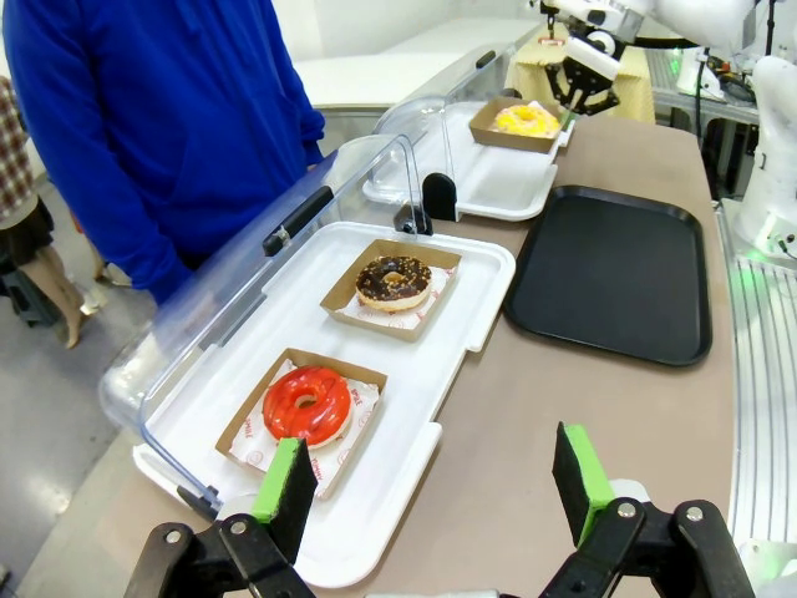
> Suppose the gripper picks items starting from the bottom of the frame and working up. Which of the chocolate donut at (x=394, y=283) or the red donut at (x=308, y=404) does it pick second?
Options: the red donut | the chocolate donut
the chocolate donut
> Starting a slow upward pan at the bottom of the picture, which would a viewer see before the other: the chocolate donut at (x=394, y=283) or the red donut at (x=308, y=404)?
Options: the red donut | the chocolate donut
the red donut
